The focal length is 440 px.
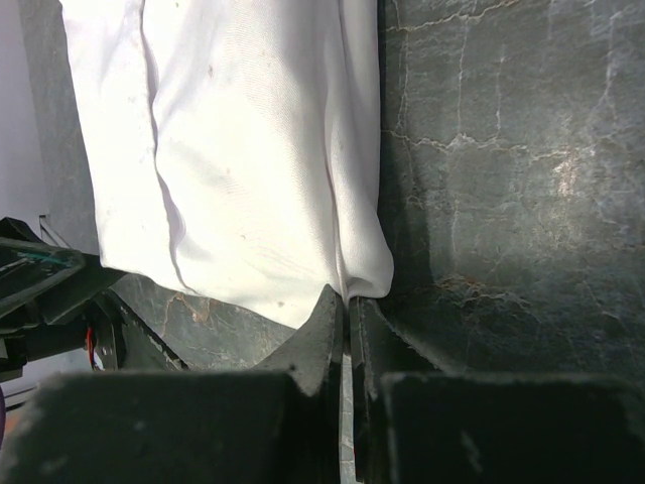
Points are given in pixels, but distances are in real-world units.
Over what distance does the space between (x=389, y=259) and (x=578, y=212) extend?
0.056 m

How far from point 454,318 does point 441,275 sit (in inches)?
0.50

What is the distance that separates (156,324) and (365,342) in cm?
28.5

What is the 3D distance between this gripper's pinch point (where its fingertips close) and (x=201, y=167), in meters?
0.082

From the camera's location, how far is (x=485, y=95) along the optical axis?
0.107 metres

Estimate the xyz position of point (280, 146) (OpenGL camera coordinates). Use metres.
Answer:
(-0.013, 0.029, -0.135)

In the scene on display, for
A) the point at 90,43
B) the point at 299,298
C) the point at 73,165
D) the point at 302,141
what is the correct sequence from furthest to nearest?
the point at 73,165 > the point at 90,43 > the point at 299,298 > the point at 302,141

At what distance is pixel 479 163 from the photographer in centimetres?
11.1

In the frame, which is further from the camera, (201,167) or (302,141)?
(201,167)

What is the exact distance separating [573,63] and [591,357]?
6.6cm

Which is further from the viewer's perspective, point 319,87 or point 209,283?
point 209,283

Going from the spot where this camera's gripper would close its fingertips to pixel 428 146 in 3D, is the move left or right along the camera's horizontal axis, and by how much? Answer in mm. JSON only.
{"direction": "right", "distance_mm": 21}

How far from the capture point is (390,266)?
0.438 ft

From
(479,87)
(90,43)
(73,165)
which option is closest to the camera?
(479,87)

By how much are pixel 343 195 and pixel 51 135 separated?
536 millimetres

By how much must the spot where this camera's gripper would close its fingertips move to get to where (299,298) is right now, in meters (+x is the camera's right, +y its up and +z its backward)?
(-0.017, -0.004, -0.012)

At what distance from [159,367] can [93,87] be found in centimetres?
20.6

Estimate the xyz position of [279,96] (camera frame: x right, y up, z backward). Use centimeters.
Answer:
(-1.2, 4.3, -13.0)

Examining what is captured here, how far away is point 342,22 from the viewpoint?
126 mm

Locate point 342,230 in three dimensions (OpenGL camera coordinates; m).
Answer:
(0.006, 0.003, -0.131)

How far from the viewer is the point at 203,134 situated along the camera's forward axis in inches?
6.88

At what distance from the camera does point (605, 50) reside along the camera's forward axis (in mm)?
85

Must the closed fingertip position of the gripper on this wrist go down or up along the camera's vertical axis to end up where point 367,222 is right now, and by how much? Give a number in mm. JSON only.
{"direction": "up", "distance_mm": 23}

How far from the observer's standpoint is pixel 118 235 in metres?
0.297

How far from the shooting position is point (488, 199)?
0.110 m

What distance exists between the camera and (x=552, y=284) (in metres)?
0.100

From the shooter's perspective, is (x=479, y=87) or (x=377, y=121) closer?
(x=479, y=87)
